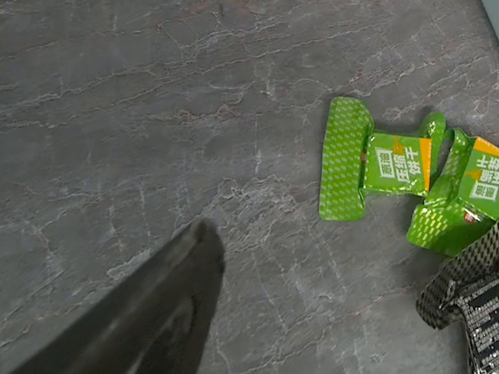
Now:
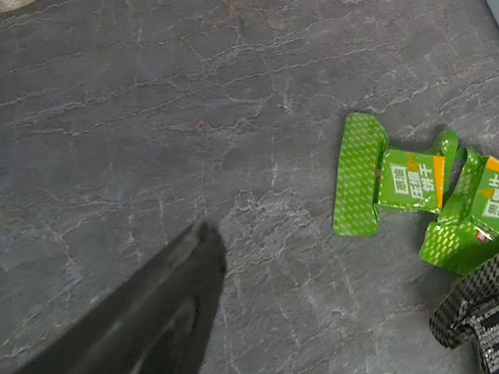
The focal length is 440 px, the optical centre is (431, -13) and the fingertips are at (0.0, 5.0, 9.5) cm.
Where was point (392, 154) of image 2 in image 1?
[377, 138]
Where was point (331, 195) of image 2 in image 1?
[316, 180]
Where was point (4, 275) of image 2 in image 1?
out of view
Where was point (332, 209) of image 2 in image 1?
[317, 195]
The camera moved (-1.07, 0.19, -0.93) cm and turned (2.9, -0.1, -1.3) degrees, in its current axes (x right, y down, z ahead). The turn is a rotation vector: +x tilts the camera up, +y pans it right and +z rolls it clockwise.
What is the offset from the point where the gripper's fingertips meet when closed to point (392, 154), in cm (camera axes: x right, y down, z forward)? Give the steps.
Same point in image 1: (377, 138)
Lens distortion: small
Without the rotation = (377, 138) rotated by (-2.9, 0.1, 1.3) degrees = (373, 162)
Shift in x = 373 - 392 = -19 px
Pixels from centre = 373 - 431 = -58 px
Depth = (focal length * move right - pixels from centre * move ahead) / shift = (440 * (-1.07) - (-58) * (-0.93)) / (-19) = (-470.8 - 53.94) / (-19) = -524.74 / (-19) = 27.6 cm
Right of the camera ~ -2.4 cm
Down from the camera ~ 9.8 cm
From the fingertips = (right, down, depth) - fingertips = (-2.4, 9.8, 27.6) - (0.0, 5.0, 9.5) = (-2.4, 4.8, 18.1) cm
If I closed now, would that point be between the fingertips? no
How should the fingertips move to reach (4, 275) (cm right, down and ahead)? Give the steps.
Same point in image 1: out of view, so can't triangulate
Estimated depth ~ 22.2 cm
Right of the camera ~ -21.6 cm
Down from the camera ~ 13.6 cm
From the fingertips = (right, down, depth) - fingertips = (-21.6, 13.6, 22.2) - (0.0, 5.0, 9.5) = (-21.6, 8.6, 12.7) cm
If I closed now, would that point be between the fingertips? no
